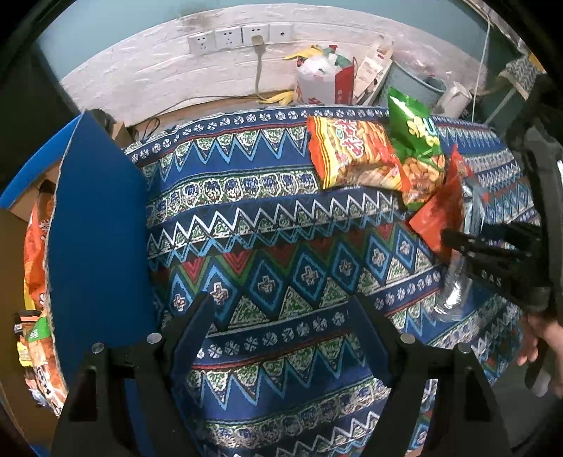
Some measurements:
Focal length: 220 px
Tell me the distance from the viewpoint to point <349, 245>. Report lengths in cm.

It's about 18.5 cm away.

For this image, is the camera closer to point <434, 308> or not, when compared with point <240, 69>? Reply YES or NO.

YES

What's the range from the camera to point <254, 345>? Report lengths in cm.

That's 14.2 cm.

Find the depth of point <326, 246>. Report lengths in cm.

Around 18.2 cm.

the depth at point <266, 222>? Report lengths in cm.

Point <266, 222> sits about 17.8 cm away.

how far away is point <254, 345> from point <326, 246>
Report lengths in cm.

Looks like 10.0 cm.

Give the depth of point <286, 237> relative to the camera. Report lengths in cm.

17.7 cm or so.

